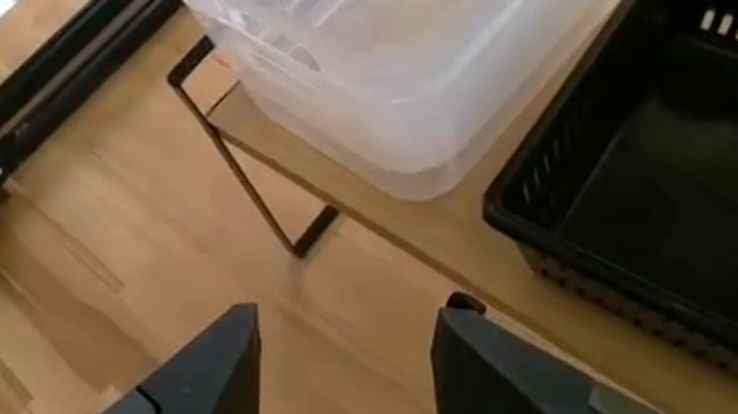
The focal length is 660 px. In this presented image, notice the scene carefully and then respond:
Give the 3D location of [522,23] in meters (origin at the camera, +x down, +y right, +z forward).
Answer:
(-0.066, 0.054, 0.247)

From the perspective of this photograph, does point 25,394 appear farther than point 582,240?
Yes

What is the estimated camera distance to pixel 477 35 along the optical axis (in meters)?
0.224

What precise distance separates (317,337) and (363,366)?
0.118 feet

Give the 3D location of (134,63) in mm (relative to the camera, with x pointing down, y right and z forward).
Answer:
(-129, -212, 575)

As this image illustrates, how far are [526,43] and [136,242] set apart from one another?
334 mm

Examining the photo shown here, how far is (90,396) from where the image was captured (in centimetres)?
42.4

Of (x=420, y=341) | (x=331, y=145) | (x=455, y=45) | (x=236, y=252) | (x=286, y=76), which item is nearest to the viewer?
(x=455, y=45)

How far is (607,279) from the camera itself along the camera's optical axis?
21.4 centimetres

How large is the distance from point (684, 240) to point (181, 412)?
241mm

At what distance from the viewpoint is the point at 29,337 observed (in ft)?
1.486

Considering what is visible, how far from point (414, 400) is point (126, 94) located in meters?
0.359

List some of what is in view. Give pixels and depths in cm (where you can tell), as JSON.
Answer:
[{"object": "clear baskets", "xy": [438, 53]}, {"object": "black basket", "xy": [722, 216], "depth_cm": 26.7}]

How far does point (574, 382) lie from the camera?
0.079 meters

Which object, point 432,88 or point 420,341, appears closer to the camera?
point 432,88

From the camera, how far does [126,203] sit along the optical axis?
0.499 m

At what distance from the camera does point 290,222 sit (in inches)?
18.49

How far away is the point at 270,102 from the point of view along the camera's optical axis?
30.9cm
